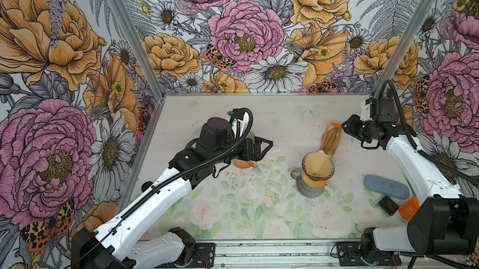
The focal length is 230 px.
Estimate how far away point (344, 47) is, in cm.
107.8
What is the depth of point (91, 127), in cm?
77.2
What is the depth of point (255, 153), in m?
0.635
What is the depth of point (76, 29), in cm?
70.9
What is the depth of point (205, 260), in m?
0.736
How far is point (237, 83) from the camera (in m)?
1.243
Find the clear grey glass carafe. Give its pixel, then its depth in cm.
(305, 190), 85.6 cm
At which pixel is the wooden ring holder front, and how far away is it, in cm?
(310, 182), 80.7 cm
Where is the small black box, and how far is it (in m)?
(387, 203), 0.840 m
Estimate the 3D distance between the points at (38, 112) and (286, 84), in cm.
98.8
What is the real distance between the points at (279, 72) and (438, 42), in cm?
66.3
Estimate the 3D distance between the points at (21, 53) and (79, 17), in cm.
24.6
